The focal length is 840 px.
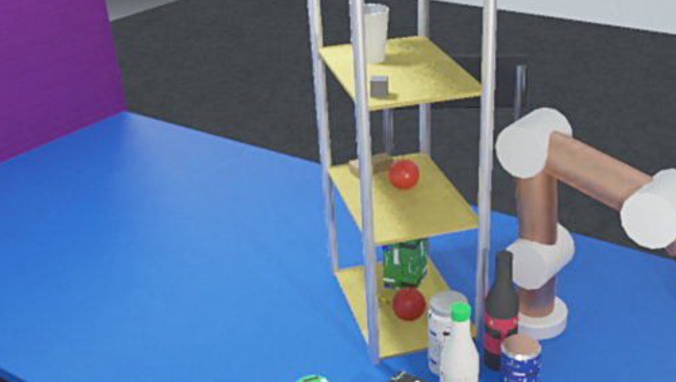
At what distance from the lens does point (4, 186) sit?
2293 millimetres

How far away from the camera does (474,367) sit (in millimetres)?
1299

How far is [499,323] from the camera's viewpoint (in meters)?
1.433

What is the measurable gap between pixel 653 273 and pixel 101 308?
115.8cm

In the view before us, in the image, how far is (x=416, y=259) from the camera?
1682 millimetres

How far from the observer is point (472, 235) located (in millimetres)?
1918

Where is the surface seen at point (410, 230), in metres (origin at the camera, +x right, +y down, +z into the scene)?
(0.127, 0.068, 1.451)

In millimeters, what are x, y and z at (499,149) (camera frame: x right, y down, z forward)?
(282, -73, 1443)

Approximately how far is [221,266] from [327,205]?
0.304 m

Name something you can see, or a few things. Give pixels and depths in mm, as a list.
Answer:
- cup [375, 31]: 1459 mm
- can [520, 373]: 1339 mm

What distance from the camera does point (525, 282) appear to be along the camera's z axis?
1.517 meters

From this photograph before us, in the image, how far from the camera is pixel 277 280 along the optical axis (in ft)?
5.912

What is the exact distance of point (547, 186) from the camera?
144.7 cm
